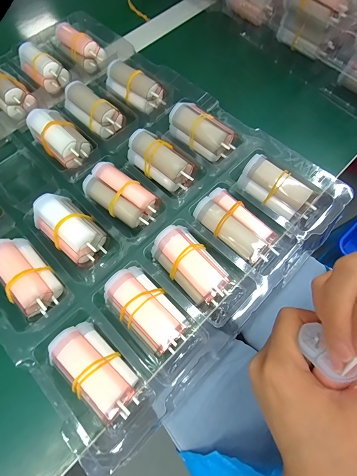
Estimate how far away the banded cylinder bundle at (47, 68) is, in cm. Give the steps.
Opposite edges: (18, 47), (64, 87)
Physical span ≈ 7.1 cm
Span in pixels = √((64 − 18)² + (87 − 47)²) = 61 px
Focal length ≈ 260 px
Depth = focal length × physical span / span in pixels = 260 × 7.1 / 61 = 30.3 cm
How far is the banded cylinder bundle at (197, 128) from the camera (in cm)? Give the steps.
Opposite edges: (172, 107), (233, 150)
Physical span ≈ 7.3 cm
Span in pixels = √((233 − 172)² + (150 − 107)²) = 75 px
Depth = focal length × physical span / span in pixels = 260 × 7.3 / 75 = 25.3 cm
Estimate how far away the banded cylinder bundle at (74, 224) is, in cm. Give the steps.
Opposite edges: (35, 200), (94, 260)
Physical span ≈ 7.2 cm
Span in pixels = √((94 − 35)² + (260 − 200)²) = 84 px
Depth = focal length × physical span / span in pixels = 260 × 7.2 / 84 = 22.3 cm
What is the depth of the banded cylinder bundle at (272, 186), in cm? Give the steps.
Opposite edges: (248, 161), (316, 209)
Physical span ≈ 7.3 cm
Span in pixels = √((316 − 248)² + (209 − 161)²) = 83 px
Depth = focal length × physical span / span in pixels = 260 × 7.3 / 83 = 22.9 cm
